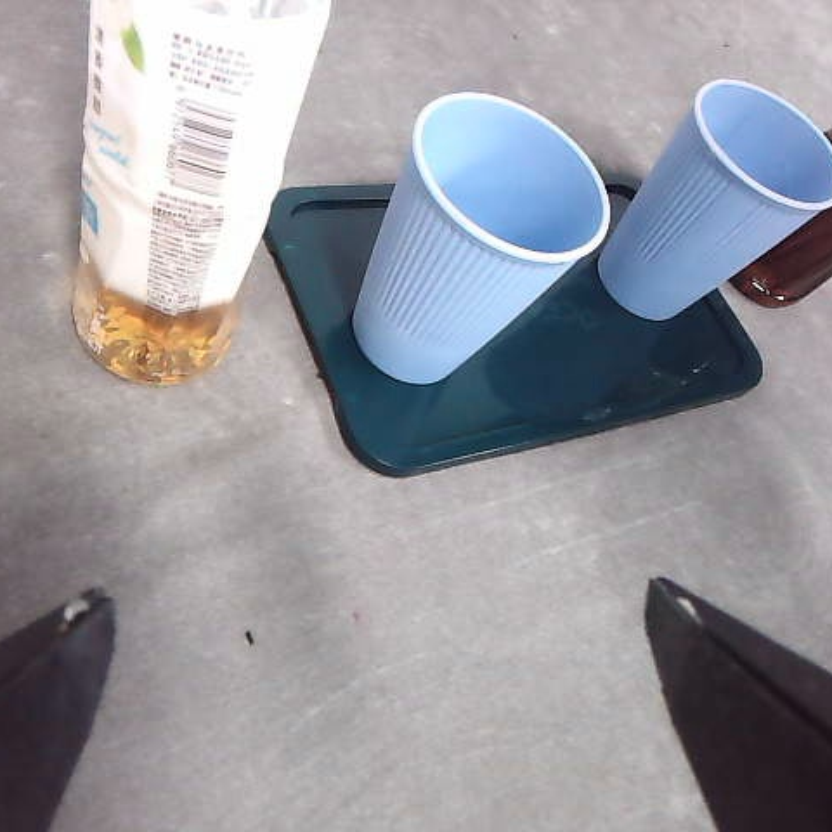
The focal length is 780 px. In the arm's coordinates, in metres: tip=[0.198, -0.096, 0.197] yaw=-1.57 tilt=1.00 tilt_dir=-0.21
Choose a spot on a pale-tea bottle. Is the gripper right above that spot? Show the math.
Pale-tea bottle: pixel (188, 174)
Where the gripper would land: (227, 800)
Offset right in the picture ≈ -0.046 m
Offset up in the picture ≈ 0.144 m
Picture right, in the arm's axes = (cos(yaw), sin(yaw)) = (cos(-1.57), sin(-1.57)) = (0.001, -1.000)
Picture up, in the arm's axes = (-sin(yaw), cos(yaw)) = (1.000, 0.001)
Move = offset right × picture right + offset up × picture up = -0.046 × (0.001, -1.000) + 0.144 × (1.000, 0.001) = (0.144, 0.046) m
New position = tip + move = (0.198, -0.096) + (0.144, 0.046) = (0.342, -0.050) m
Distance to move = √(0.144² + 0.046²) = 0.151 m
Lined up (within 0.02 m)? 0.151 ≥ 0.02, so no
